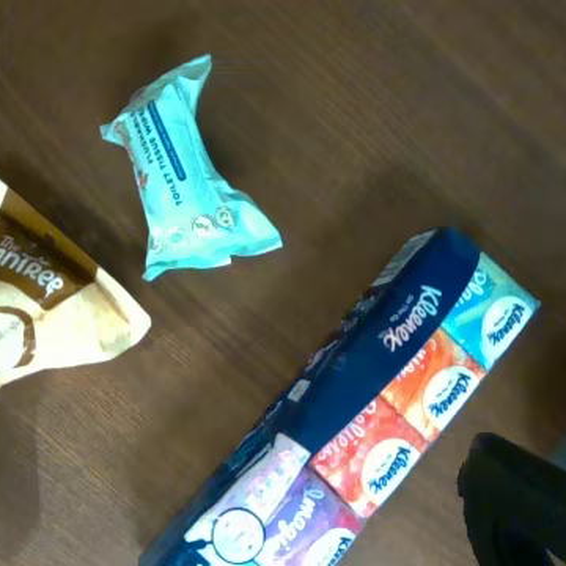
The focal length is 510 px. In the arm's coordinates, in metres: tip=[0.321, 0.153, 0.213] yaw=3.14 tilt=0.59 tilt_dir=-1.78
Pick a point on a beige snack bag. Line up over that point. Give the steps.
Beige snack bag: at (32, 313)
Spot straight below the gripper: (165, 381)
Gap right in the image ≈ -0.073 m
Gap up in the image ≈ 0.038 m
Image right, in the arm's axes = (cos(yaw), sin(yaw)) = (cos(3.14), sin(3.14)) = (-1.000, 0.002)
Image up, in the arm's axes = (-sin(yaw), cos(yaw)) = (-0.002, -1.000)
Move = gap right * image right + gap up * image up = -0.073 * (-1.000, 0.002) + 0.038 * (-0.002, -1.000) = (0.073, -0.038) m
Target = tip + move = (0.321, 0.153) + (0.073, -0.038) = (0.394, 0.115) m
Length of the move = sqrt(0.073^2 + (-0.038)^2) = 0.082 m
Lined up to begin with (within 0.02 m)? 0.082 >= 0.02, so no
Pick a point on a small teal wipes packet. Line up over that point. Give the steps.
Small teal wipes packet: at (206, 220)
Spot straight below the gripper: (165, 381)
Gap right in the image ≈ 0.019 m
Gap up in the image ≈ 0.090 m
Image right, in the arm's axes = (cos(yaw), sin(yaw)) = (cos(3.14), sin(3.14)) = (-1.000, 0.002)
Image up, in the arm's axes = (-sin(yaw), cos(yaw)) = (-0.002, -1.000)
Move = gap right * image right + gap up * image up = 0.019 * (-1.000, 0.002) + 0.090 * (-0.002, -1.000) = (-0.019, -0.090) m
Target = tip + move = (0.321, 0.153) + (-0.019, -0.090) = (0.302, 0.063) m
Length of the move = sqrt((-0.019)^2 + (-0.090)^2) = 0.092 m
Lined up to begin with (within 0.02 m)? 0.092 >= 0.02, so no
